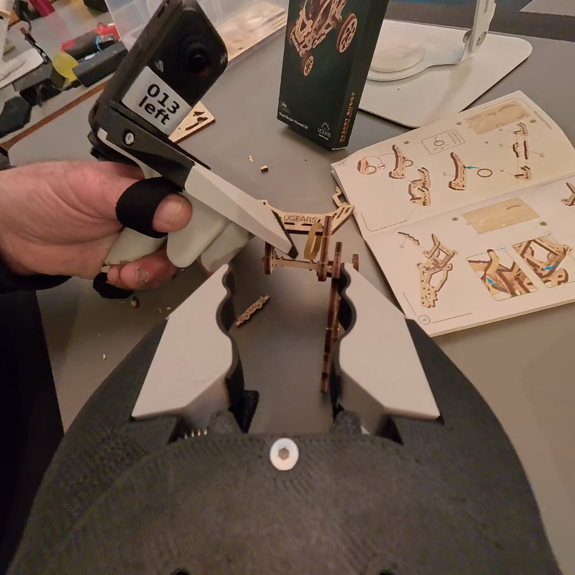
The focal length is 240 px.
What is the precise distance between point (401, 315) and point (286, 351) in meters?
0.09

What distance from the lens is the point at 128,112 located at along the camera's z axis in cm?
14.2

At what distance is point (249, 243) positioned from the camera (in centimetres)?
21.9

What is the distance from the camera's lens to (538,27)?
26.4 cm

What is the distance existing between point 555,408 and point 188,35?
304mm

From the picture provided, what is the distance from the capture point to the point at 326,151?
0.25 meters

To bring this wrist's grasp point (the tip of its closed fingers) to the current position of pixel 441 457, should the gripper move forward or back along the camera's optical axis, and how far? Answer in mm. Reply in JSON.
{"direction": "back", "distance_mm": 100}

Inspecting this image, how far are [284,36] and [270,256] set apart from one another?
0.48m

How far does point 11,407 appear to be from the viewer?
0.19 m

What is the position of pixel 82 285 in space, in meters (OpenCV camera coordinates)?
(-0.206, -0.002, 0.242)

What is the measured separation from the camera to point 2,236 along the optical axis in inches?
6.01

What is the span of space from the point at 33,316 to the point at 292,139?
326mm

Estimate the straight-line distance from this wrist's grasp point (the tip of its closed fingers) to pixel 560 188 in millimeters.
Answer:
203

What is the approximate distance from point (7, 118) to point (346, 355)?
0.81 metres

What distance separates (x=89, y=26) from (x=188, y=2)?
1.00 meters

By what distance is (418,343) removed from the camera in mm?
81

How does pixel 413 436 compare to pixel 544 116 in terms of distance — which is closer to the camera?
pixel 413 436

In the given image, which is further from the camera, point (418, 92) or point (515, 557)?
point (418, 92)

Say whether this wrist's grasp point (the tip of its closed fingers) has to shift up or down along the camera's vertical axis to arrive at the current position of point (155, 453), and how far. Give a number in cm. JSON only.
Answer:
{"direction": "down", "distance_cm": 4.9}

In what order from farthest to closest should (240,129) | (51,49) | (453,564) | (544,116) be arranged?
1. (51,49)
2. (240,129)
3. (544,116)
4. (453,564)

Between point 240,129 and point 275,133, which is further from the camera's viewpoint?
point 240,129

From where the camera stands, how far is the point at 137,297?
0.22 metres

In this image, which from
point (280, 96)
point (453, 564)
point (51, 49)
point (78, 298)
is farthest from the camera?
point (51, 49)

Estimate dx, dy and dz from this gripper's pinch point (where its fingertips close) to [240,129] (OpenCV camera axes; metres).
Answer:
(-0.060, -0.186, 0.154)

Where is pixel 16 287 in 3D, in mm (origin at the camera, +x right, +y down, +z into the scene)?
(-193, 0, 172)

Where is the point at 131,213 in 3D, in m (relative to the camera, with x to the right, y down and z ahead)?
(-0.087, -0.041, 0.134)

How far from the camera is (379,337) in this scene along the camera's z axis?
3.26 inches
